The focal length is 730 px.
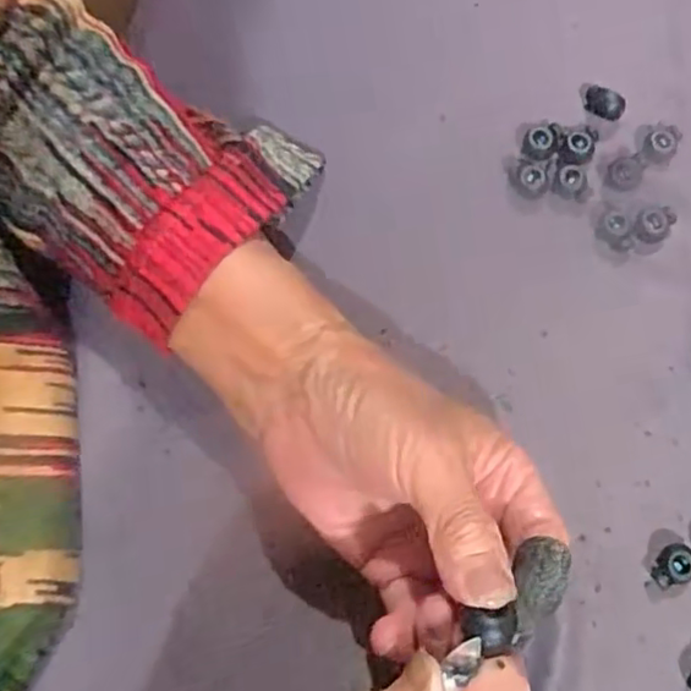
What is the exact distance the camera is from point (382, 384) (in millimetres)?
257

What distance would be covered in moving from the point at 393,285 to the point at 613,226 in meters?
0.103

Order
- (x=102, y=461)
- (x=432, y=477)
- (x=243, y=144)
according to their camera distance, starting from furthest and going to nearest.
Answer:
(x=102, y=461) > (x=243, y=144) > (x=432, y=477)

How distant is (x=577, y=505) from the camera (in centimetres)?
29.6

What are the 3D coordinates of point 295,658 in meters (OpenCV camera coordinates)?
(-0.015, 0.126, 0.313)

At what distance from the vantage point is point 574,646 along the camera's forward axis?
0.285m

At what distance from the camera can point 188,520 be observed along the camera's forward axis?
331 millimetres

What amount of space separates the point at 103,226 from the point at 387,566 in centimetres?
16.5

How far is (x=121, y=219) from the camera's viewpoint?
11.75 inches

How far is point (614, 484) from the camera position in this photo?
0.295 meters

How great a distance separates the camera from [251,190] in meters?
0.304

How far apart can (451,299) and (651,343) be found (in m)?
0.092

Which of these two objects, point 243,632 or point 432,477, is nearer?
point 432,477

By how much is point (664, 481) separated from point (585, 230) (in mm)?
118

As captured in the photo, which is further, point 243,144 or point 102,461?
point 102,461

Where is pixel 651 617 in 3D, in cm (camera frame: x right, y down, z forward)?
(12.7, 11.2, 28.3)

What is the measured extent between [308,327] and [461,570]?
0.349ft

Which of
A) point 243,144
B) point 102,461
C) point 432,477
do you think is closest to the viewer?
point 432,477

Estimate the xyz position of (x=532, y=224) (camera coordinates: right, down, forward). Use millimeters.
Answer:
(88, -56, 323)

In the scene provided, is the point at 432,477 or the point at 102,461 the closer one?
the point at 432,477

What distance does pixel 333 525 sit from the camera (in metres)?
0.273

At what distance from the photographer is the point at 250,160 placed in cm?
30.8

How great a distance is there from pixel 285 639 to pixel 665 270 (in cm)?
22.6
